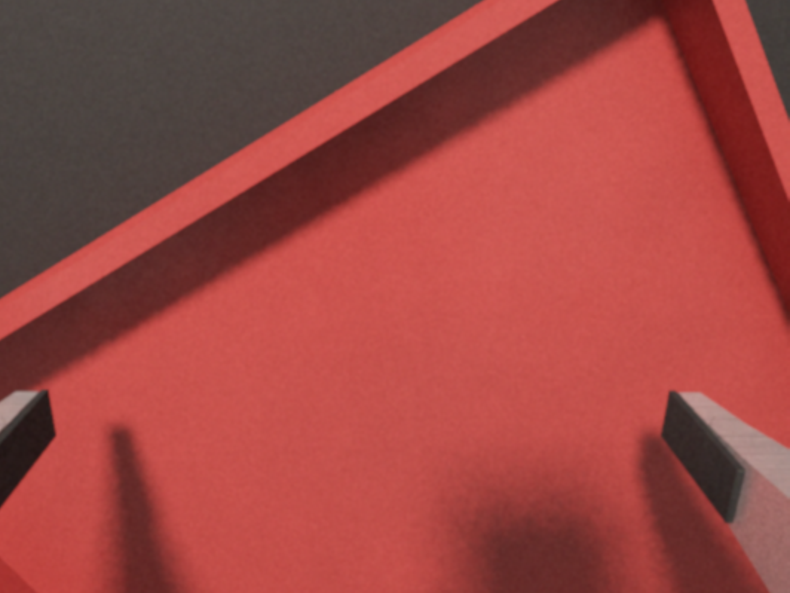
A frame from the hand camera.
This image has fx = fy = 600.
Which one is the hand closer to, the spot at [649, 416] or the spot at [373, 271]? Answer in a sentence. Of the two candidates, the spot at [649, 416] and the spot at [373, 271], the one nearest the TCP is the spot at [373, 271].
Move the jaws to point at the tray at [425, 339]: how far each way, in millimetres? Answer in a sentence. To aim the arm at the tray, jog it 12mm to the right and 2mm up.
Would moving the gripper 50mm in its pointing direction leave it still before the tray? no
